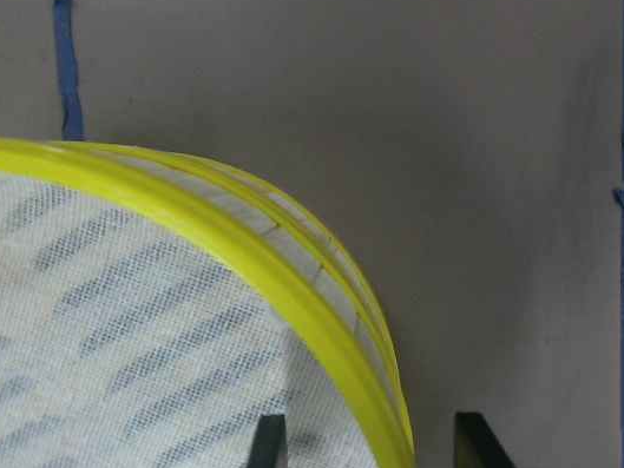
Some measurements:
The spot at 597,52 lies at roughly 22.3 cm from the camera.
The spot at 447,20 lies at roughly 22.9 cm from the camera.
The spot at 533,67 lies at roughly 22.7 cm from the camera.
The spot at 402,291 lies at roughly 24.1 cm from the camera.
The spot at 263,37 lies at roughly 23.7 cm from the camera.
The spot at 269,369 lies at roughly 16.0 cm from the camera.
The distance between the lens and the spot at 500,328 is 23.8 cm.
